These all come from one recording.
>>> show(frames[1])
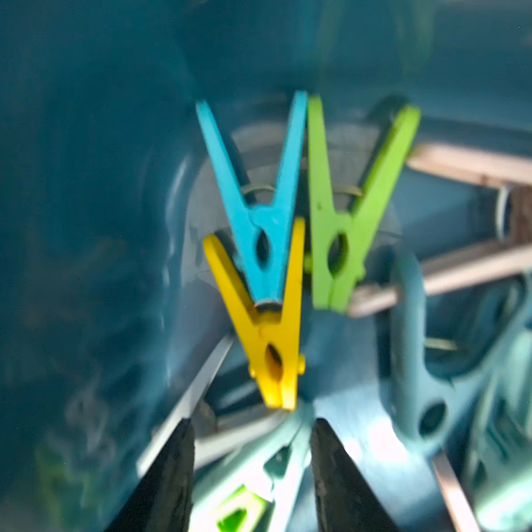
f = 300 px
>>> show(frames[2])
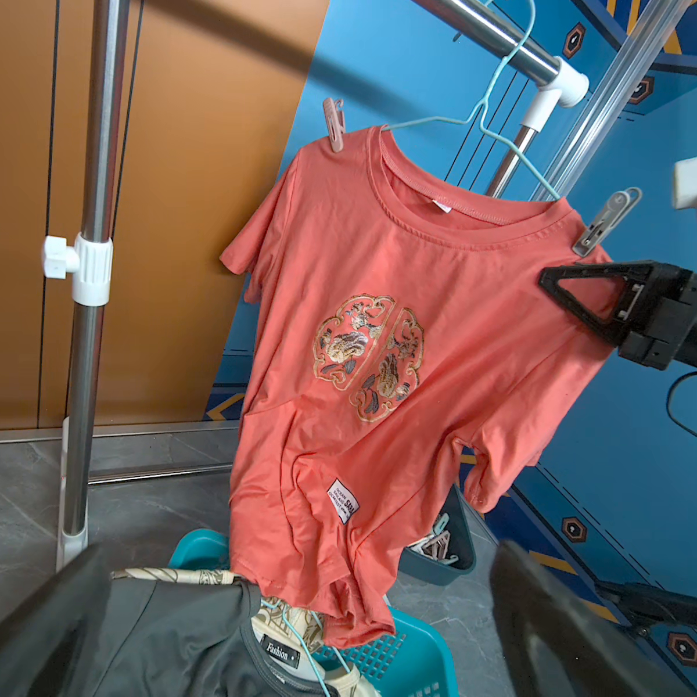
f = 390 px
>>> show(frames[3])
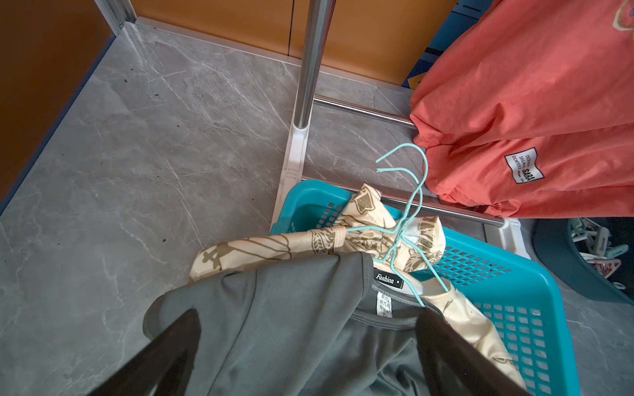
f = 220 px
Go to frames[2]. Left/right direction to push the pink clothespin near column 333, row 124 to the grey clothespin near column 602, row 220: right.
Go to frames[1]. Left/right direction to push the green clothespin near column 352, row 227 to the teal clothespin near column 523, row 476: right.
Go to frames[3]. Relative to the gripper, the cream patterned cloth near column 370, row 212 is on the right.
